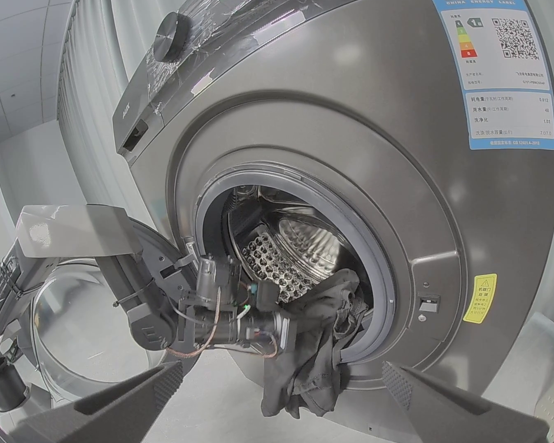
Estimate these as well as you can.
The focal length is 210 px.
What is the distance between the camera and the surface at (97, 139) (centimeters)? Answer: The camera is 153.8 centimeters from the surface at (97, 139).
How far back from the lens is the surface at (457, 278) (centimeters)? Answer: I'd say 14.2 centimeters.
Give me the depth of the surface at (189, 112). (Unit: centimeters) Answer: It's roughly 23.2 centimeters from the lens.
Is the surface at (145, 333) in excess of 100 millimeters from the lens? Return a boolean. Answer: True
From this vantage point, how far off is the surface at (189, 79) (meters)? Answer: Around 0.207 meters.
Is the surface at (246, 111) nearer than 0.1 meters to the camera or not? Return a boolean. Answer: False
